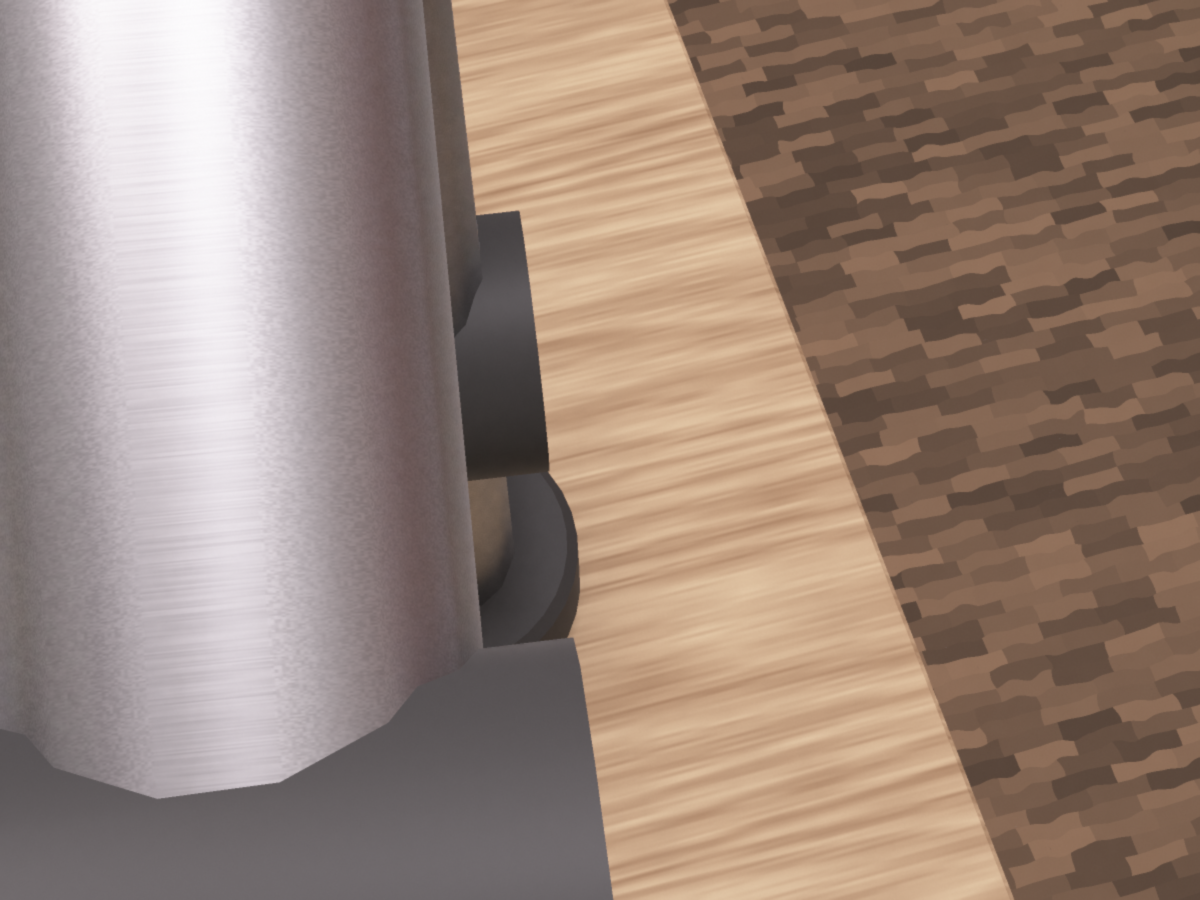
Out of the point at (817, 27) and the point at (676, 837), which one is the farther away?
the point at (817, 27)
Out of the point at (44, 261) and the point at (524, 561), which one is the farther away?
the point at (524, 561)
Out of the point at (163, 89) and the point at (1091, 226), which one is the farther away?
the point at (1091, 226)
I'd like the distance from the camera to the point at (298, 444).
about 29.7 cm
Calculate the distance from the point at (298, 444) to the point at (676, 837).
about 58.3 cm
